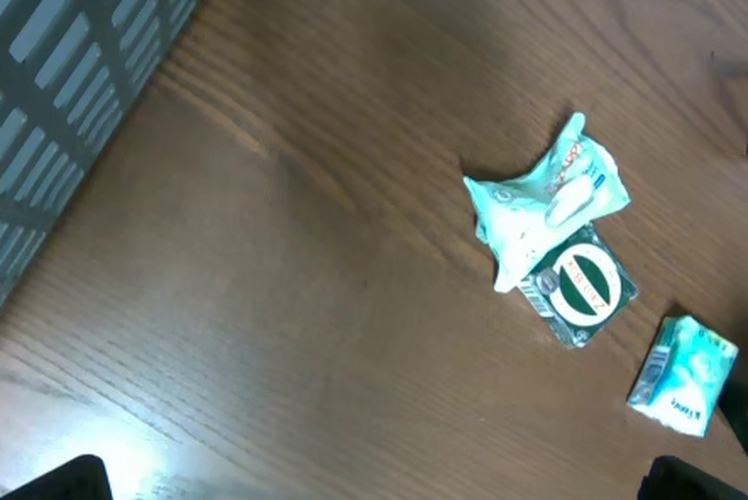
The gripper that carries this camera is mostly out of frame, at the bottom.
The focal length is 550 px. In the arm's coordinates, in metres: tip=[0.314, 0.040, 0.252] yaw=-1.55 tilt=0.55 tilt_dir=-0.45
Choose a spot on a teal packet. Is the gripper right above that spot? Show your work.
Teal packet: at (693, 355)
Spot straight below the gripper: (260, 359)
Error right in the picture ≈ 0.303 m
Error up in the picture ≈ 0.001 m
Picture right, in the arm's axes = (cos(yaw), sin(yaw)) = (cos(-1.55), sin(-1.55)) = (0.021, -1.000)
Picture up, in the arm's axes = (-sin(yaw), cos(yaw)) = (1.000, 0.021)
Move = error right × picture right + error up × picture up = 0.303 × (0.021, -1.000) + 0.001 × (1.000, 0.021) = (0.007, -0.303) m
Goal = tip + move = (0.314, 0.040) + (0.007, -0.303) = (0.321, -0.263) m
Length of the move = √(0.007² + (-0.303)²) = 0.303 m
Lined up (within 0.02 m)? 0.303 ≥ 0.02, so no
